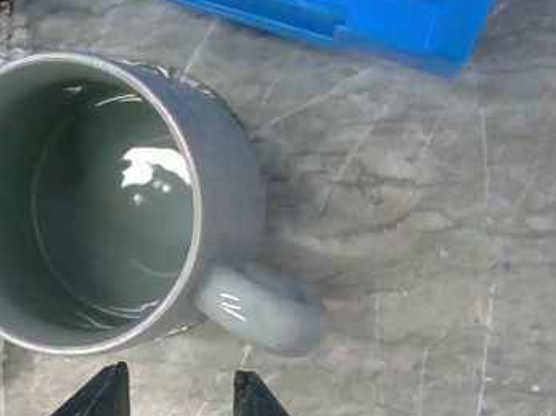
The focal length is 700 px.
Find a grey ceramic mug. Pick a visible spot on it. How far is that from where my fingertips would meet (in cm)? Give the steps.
Where the fingertips would meet: pixel (176, 381), depth: about 14.9 cm
Grey ceramic mug: pixel (98, 196), depth: about 29.2 cm
Forward = object depth - fingertip depth = 29.2 - 14.9 = 14.3 cm
Right of the fingertips: about -3.8 cm
Down from the fingertips: about -5.9 cm
Straight-line distance = sqrt(forward^2 + right^2 + down^2) = sqrt(14.3^2 + (-3.8)^2 + (-5.9)^2) = 15.9 cm
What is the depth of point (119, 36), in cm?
28.8
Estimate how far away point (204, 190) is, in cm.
20.0
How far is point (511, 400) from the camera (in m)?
0.273
